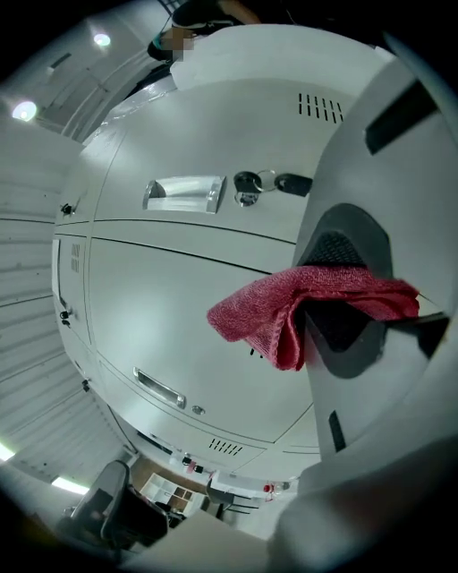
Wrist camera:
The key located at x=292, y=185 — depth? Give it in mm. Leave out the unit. 81
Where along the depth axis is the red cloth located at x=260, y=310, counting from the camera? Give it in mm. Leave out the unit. 83
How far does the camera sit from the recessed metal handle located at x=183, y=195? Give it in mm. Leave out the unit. 130
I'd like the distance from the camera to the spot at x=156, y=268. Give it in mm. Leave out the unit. 149
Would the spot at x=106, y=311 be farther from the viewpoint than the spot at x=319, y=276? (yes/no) Yes.
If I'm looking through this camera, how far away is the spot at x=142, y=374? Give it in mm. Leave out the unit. 189
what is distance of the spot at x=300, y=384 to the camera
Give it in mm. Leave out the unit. 124
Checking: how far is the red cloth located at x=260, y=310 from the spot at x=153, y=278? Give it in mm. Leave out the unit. 133
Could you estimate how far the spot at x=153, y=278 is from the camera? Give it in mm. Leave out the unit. 153
